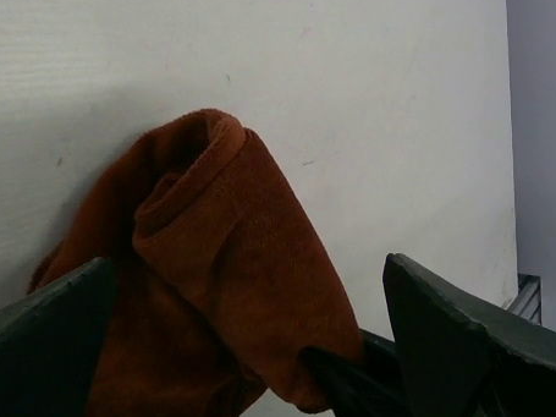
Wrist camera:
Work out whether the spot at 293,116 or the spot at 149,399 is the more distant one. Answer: the spot at 293,116
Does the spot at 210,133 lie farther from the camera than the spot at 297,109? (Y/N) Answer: N
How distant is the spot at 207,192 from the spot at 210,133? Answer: 0.024 m
